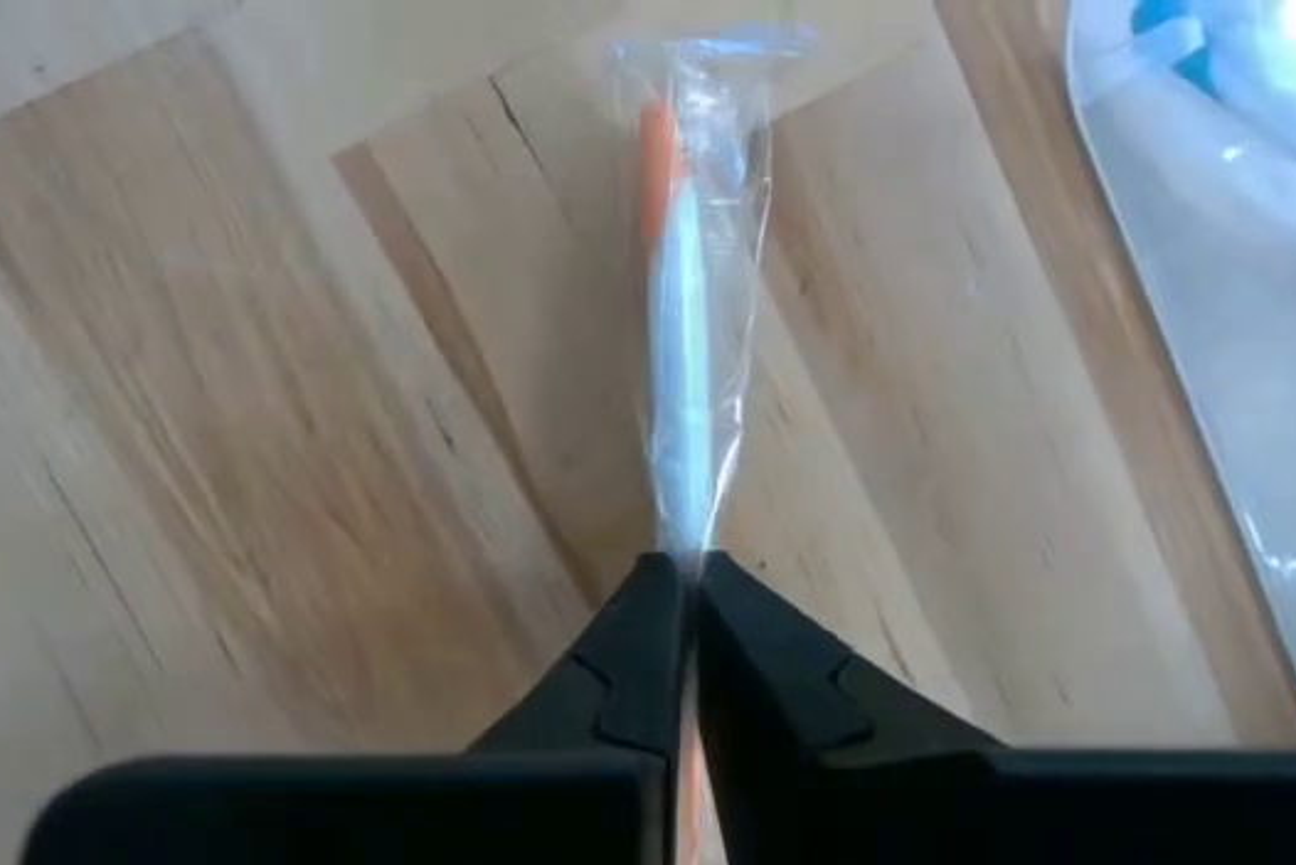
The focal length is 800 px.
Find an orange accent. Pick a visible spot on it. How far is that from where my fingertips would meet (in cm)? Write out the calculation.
Where the fingertips would meet: at (693, 577), depth: about 10.9 cm
Orange accent: at (659, 124), depth: about 11.1 cm
Forward = object depth - fingertip depth = 11.1 - 10.9 = 0.2 cm
Right of the fingertips: about -0.5 cm
Down from the fingertips: about -6.3 cm
Distance = sqrt(forward^2 + right^2 + down^2) = sqrt(0.2^2 + (-0.5)^2 + (-6.3)^2) = 6.3 cm
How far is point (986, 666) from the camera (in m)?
0.131
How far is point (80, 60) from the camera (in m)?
0.097
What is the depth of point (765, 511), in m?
0.120
